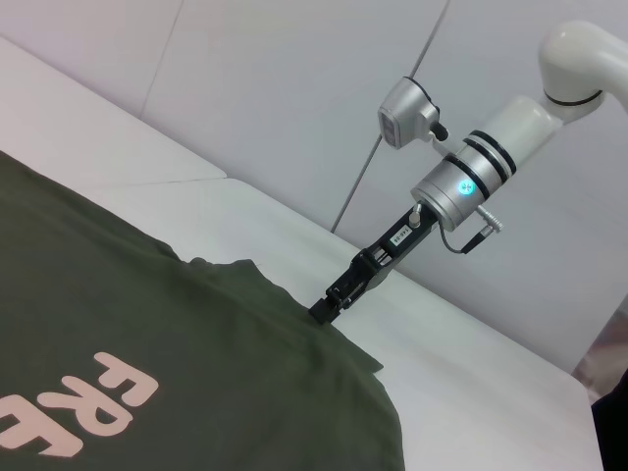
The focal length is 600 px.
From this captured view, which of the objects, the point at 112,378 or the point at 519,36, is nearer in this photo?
the point at 112,378

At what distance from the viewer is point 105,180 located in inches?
26.78

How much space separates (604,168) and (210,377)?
1.947 ft

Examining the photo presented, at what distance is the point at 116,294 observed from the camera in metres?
0.466

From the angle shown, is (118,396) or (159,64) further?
(159,64)

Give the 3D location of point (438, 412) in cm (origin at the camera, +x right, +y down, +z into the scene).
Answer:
(11.6, 15.4, 53.4)

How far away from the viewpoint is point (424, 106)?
1.889ft

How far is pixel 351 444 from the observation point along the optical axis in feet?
1.375

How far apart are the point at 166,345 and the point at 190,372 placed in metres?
0.031

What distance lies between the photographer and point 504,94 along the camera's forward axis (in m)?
0.793

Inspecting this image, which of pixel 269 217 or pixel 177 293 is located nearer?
pixel 177 293

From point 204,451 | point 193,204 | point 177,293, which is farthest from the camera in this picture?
point 193,204

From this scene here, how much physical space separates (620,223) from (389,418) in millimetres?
485

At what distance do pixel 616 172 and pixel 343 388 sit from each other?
0.504m

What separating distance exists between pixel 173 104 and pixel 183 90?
0.030 metres

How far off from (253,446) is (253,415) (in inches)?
1.21

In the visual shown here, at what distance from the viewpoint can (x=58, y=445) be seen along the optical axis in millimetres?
310

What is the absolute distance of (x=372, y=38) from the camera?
0.842m

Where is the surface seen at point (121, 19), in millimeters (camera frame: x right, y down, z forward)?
(-301, -357, 975)

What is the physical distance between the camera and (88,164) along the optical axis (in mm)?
701

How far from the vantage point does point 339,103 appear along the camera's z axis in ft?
2.865

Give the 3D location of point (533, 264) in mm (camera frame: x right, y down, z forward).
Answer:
(306, 34, 816)

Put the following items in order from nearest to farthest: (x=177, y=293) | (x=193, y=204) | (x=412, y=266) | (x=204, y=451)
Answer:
1. (x=204, y=451)
2. (x=177, y=293)
3. (x=193, y=204)
4. (x=412, y=266)
